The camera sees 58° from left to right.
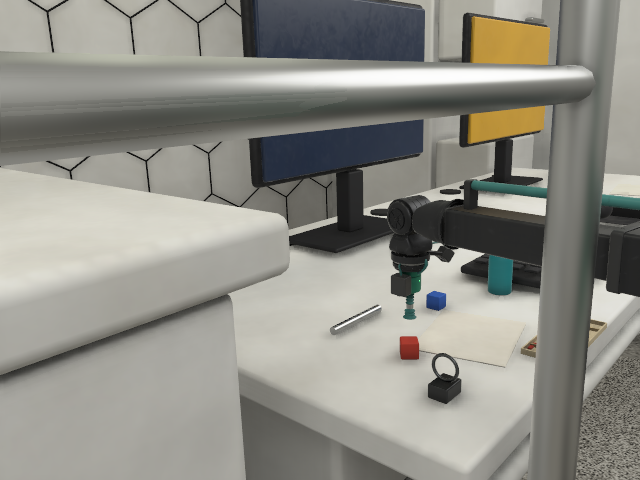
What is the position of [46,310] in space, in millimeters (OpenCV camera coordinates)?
(-232, 60, 485)

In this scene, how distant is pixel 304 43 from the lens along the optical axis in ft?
5.322

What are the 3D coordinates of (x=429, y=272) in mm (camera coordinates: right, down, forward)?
(300, 89, 1564)

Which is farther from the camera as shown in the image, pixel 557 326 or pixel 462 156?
pixel 462 156

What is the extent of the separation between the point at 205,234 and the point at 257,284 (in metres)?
0.911

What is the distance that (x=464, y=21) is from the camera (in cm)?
233.7

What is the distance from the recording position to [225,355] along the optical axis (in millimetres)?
673

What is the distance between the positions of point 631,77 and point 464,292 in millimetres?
2839

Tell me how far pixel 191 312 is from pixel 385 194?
3216 mm

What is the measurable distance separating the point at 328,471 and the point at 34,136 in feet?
3.216

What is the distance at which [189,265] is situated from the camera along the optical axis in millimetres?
590

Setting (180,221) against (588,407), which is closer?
(180,221)

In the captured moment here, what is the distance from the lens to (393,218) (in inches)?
39.19

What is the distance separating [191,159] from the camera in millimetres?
4098

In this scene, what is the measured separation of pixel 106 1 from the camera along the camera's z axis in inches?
136.27

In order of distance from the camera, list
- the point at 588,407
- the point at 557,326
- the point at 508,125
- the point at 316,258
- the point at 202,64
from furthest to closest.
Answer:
the point at 508,125 → the point at 588,407 → the point at 316,258 → the point at 557,326 → the point at 202,64

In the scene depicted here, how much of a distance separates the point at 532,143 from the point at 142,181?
258.8 cm

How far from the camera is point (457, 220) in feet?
2.931

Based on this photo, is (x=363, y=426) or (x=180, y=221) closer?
(x=180, y=221)

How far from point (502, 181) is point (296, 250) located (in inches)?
54.98

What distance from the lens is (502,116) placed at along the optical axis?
2644mm

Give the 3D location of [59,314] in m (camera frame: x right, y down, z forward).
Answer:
(-0.225, 0.064, 0.494)

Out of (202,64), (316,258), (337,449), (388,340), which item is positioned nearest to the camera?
(202,64)
